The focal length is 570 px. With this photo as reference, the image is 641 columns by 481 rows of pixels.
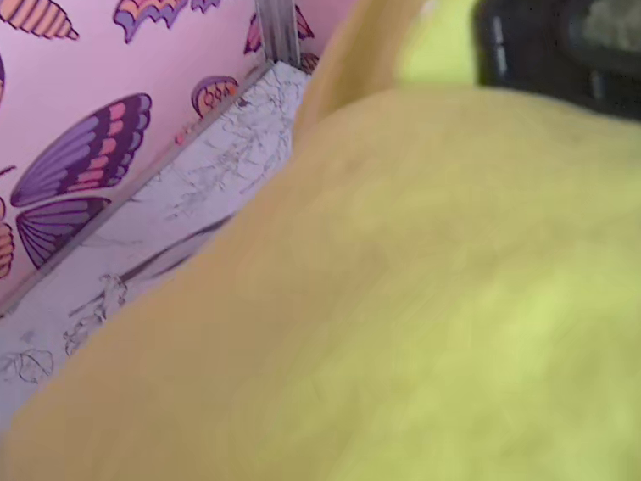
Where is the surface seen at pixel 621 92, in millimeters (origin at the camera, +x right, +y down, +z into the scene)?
(43, -20, 82)

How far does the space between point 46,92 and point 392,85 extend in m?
0.501

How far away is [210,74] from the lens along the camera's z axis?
0.673m

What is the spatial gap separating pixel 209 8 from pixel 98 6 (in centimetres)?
14.3

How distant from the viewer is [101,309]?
1.757ft

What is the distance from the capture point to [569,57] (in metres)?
0.084

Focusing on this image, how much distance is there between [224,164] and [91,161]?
0.136m

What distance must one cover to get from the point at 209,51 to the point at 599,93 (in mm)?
627

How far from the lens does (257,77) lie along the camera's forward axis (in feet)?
2.393

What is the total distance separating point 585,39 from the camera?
0.082 metres

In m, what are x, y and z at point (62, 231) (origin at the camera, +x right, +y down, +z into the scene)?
(-0.271, -0.010, 0.592)

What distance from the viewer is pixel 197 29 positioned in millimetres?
629

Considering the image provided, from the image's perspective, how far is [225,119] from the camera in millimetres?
665

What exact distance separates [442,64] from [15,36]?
48.2cm

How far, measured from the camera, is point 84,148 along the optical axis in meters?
0.573

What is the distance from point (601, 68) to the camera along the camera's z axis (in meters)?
0.082

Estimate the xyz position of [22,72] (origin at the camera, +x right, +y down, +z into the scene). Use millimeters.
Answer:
(-258, -136, 485)
